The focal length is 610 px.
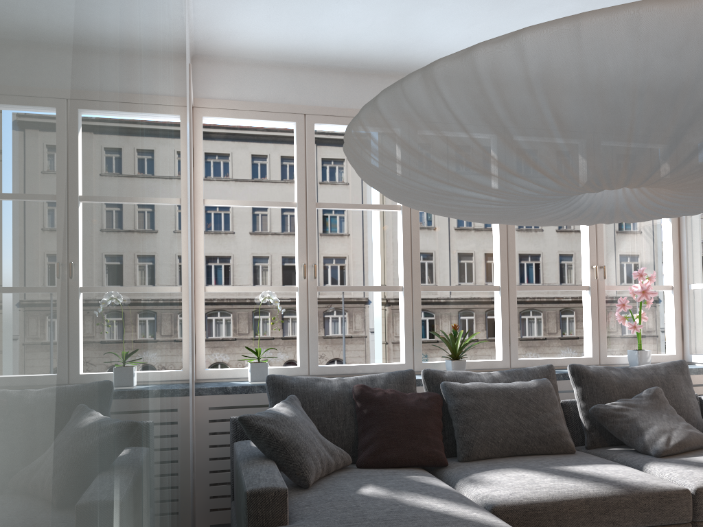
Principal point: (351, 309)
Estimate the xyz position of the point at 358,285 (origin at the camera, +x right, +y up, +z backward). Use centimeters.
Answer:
(62, 230, -5798)

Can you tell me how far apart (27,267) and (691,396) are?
13.3 ft

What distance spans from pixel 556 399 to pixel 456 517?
54.9 inches

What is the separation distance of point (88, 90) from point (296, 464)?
233 cm

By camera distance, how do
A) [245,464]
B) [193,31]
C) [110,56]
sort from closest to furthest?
[110,56], [245,464], [193,31]

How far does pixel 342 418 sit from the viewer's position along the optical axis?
3.10 m

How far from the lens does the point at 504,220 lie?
6.14 ft

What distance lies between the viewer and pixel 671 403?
354 centimetres

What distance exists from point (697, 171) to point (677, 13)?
45cm

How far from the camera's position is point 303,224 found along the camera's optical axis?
12.5 feet

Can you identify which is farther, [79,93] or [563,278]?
[563,278]

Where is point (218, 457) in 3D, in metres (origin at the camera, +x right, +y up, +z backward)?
(-0.73, -0.82, -3.34)

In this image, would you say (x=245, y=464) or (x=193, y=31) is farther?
(x=193, y=31)

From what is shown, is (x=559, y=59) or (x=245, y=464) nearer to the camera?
(x=559, y=59)

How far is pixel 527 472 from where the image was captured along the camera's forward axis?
2804 millimetres

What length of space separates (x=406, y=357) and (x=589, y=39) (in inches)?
119

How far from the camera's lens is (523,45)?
41.2 inches

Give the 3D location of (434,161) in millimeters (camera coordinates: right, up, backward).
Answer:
(188, 335, -1379)

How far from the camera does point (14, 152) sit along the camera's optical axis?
260mm

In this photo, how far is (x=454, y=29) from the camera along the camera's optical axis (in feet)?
11.2

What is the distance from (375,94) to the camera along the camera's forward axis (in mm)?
3952

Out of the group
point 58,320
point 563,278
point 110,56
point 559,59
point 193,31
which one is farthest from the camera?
point 563,278

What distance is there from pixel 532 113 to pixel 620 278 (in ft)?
173
